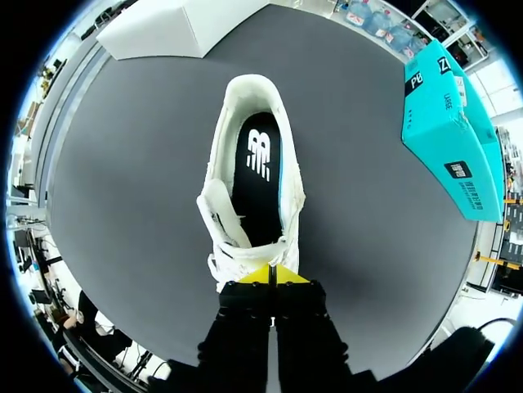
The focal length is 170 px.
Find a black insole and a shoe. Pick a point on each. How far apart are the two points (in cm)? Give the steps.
Black insole: pixel (257, 172), depth ≈ 19.3 cm
Shoe: pixel (251, 200), depth ≈ 19.7 cm
Difference in the image plane ≈ 3.2 cm
Depth difference = 19.7 - 19.3 = 0.4 cm
Distance = √(difference in the image plane² + depth difference²) = √(3.2² + 0.4²) = 3.2 cm
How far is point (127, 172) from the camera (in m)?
0.217
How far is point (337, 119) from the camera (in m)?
0.238
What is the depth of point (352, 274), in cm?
24.1
